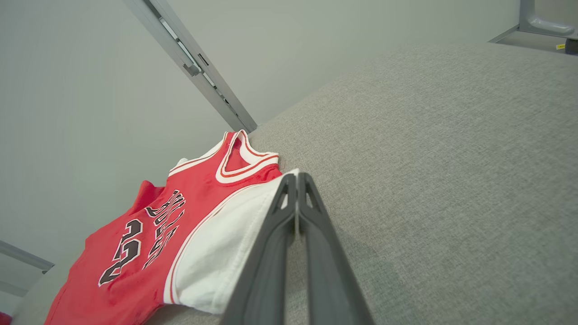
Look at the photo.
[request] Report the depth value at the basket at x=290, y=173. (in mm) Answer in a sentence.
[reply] The camera can't see the basket from here.
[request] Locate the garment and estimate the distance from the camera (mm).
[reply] x=135, y=234, 285 mm
